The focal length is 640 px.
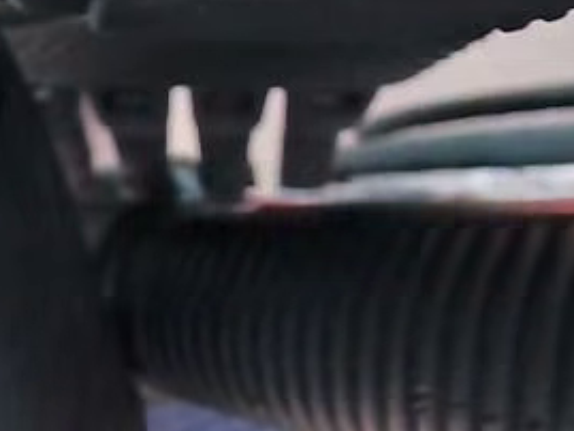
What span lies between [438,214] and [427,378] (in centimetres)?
2.2

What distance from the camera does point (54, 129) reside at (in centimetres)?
11.6

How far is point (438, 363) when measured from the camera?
2.86 inches

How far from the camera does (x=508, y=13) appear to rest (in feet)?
0.241

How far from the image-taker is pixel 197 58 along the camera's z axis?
0.081 m

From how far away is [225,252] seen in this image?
0.098m

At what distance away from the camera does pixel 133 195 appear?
4.72 inches

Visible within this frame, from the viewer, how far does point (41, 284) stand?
0.058 metres

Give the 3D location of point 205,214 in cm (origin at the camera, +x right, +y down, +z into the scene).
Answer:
(-1.4, 0.0, 11.1)

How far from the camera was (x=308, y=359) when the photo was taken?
8.1 centimetres

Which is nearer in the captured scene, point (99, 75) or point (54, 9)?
point (54, 9)

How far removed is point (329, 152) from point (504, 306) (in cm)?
6.8

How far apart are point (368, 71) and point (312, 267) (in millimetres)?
26

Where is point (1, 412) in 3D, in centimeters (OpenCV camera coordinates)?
(-2.6, 1.8, 5.5)

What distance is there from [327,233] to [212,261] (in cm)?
1.8

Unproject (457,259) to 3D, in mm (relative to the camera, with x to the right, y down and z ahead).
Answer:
(19, 5, 79)

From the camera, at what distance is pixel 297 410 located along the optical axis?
8.4 centimetres
